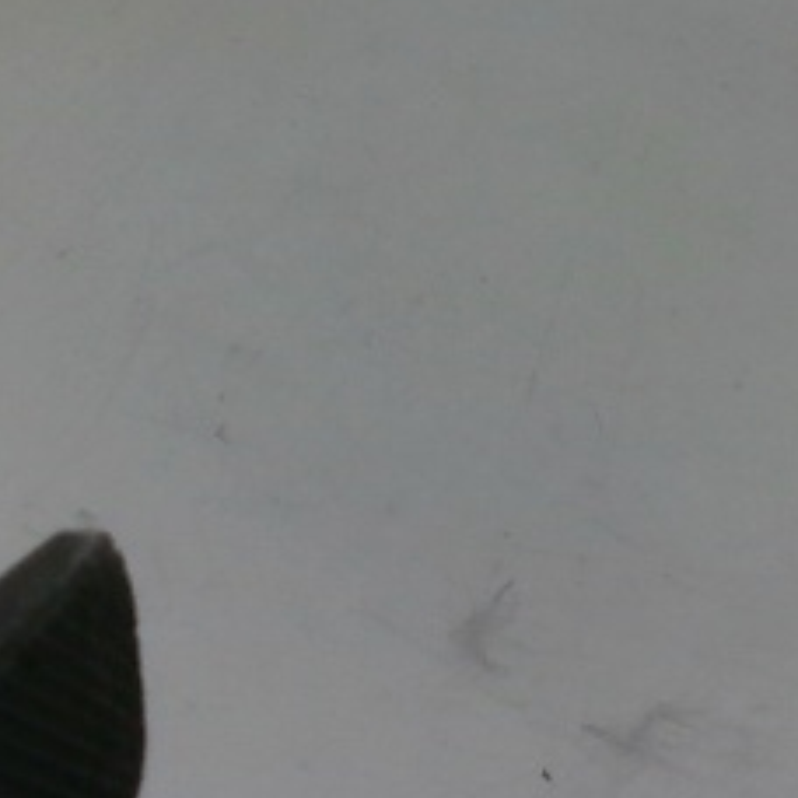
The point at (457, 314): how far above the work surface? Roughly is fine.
0 centimeters
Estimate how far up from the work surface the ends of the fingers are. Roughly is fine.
31 centimeters
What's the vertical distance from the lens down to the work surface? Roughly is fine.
42 centimeters
